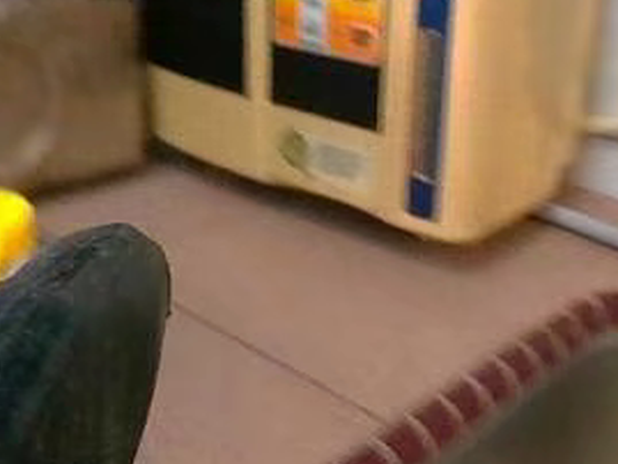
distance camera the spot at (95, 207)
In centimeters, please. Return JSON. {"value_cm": 50.5}
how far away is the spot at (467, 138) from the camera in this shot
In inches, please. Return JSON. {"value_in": 16.1}
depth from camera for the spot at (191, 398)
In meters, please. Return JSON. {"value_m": 0.350}
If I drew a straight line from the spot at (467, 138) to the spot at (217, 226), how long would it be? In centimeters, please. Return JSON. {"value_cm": 14.7}
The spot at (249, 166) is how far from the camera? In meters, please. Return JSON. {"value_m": 0.490}
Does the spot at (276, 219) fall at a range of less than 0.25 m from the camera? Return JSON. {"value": false}
